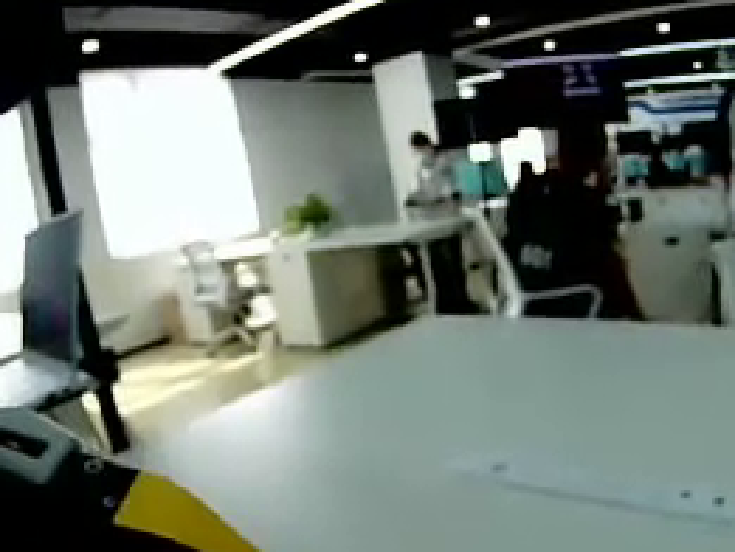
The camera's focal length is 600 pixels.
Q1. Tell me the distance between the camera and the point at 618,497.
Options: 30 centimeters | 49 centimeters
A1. 49 centimeters

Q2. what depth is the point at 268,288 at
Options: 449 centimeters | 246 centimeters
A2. 449 centimeters

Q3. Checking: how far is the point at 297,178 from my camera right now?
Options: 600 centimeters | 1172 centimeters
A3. 600 centimeters

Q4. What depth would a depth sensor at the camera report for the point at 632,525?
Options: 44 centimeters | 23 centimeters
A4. 44 centimeters

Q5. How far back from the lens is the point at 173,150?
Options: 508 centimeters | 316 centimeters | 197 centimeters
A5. 508 centimeters

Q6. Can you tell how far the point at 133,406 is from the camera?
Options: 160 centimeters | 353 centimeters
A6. 353 centimeters

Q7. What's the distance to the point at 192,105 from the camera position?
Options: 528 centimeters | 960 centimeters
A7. 528 centimeters

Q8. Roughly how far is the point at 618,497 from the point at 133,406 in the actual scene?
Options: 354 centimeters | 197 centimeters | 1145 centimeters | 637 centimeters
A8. 354 centimeters

